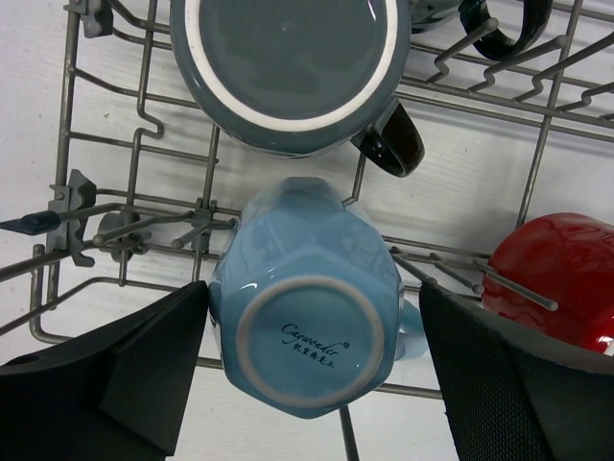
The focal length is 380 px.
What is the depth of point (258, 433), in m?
0.30
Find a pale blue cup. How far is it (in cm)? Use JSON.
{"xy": [305, 287], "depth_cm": 11.5}
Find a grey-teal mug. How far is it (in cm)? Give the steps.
Position in the image: (297, 77)
Endpoints: (189, 88), (395, 88)
Span in pixels = 395 - 189 = 206 px
Real span ≈ 7.1 cm
Depth = focal length × real span / span in pixels = 380 × 7.1 / 206 = 13.1 cm
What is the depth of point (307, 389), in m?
0.12
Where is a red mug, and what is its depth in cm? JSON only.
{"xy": [559, 254], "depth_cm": 18.9}
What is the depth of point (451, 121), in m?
0.26
